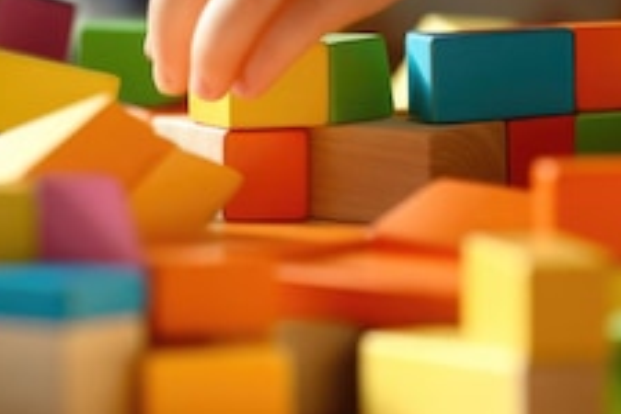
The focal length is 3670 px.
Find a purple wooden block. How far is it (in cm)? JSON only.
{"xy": [86, 219], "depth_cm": 67.3}
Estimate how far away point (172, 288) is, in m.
0.658
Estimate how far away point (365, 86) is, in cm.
82.0
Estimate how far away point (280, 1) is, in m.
0.765
